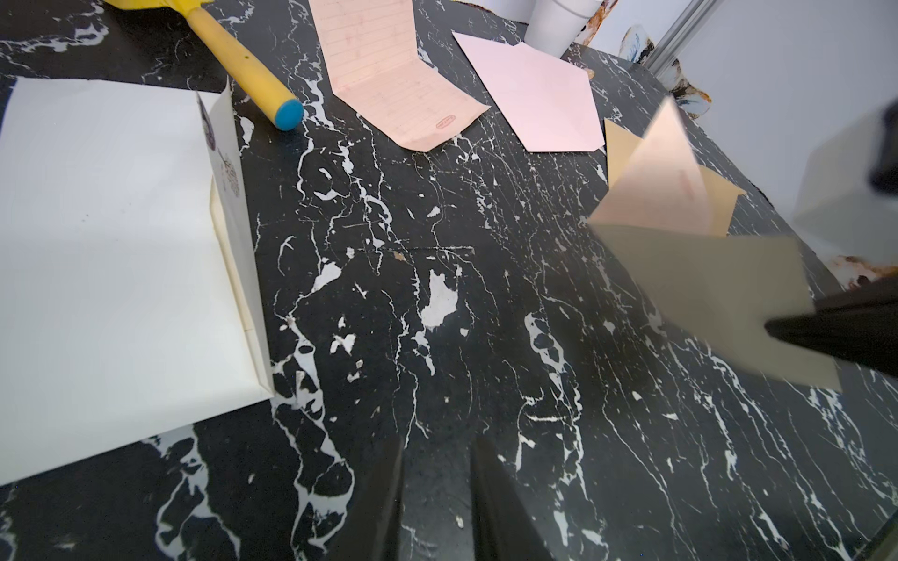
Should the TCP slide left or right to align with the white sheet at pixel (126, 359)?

Left.

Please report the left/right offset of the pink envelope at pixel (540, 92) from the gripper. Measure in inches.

Right 5.4 inches.

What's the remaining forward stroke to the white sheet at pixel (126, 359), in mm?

45 millimeters.

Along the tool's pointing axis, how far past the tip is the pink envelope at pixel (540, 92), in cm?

41.6 centimeters.

